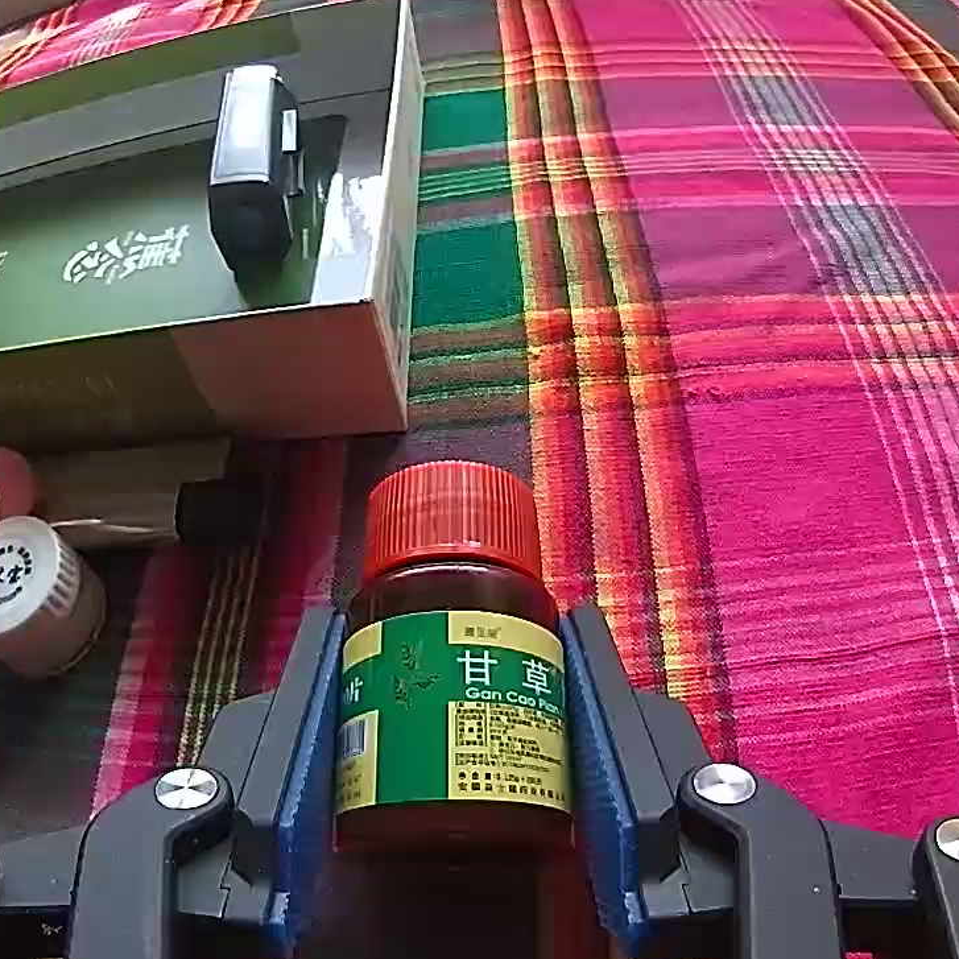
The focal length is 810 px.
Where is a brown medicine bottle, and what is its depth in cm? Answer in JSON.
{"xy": [451, 665], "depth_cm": 9.7}
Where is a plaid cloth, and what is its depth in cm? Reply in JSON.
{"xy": [921, 457], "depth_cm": 13.9}
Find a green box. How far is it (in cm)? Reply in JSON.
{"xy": [49, 362], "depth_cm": 14.5}
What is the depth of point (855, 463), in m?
0.141
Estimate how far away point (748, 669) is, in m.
0.121
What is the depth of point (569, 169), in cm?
21.2
